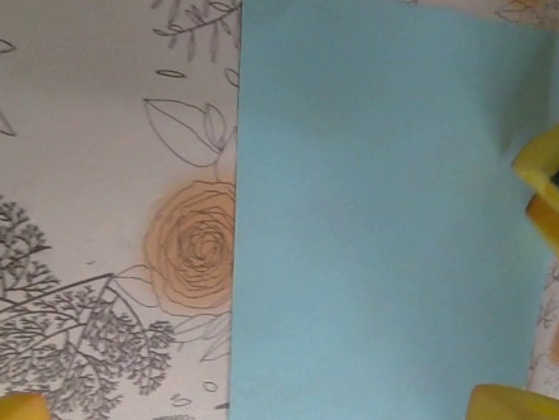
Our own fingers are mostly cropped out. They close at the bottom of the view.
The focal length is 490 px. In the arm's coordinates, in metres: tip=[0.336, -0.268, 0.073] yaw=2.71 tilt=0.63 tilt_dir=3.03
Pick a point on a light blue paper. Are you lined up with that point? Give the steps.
Light blue paper: pixel (391, 258)
Going straight down, the gripper lands at: (144, 315)
Offset right in the image ≈ 0.099 m
Offset up in the image ≈ -0.002 m
Image right, in the arm's axes = (cos(yaw), sin(yaw)) = (cos(2.71), sin(2.71)) = (-0.908, 0.418)
Image up, in the arm's axes = (-sin(yaw), cos(yaw)) = (-0.418, -0.908)
Move = offset right × image right + offset up × image up = 0.099 × (-0.908, 0.418) + (-0.002) × (-0.418, -0.908) = (-0.089, 0.043) m
New position = tip + move = (0.336, -0.268) + (-0.089, 0.043) = (0.247, -0.225) m
Length of the move = √((-0.089)² + 0.043²) = 0.099 m
Lined up (within 0.02 m)? 0.099 ≥ 0.02, so no
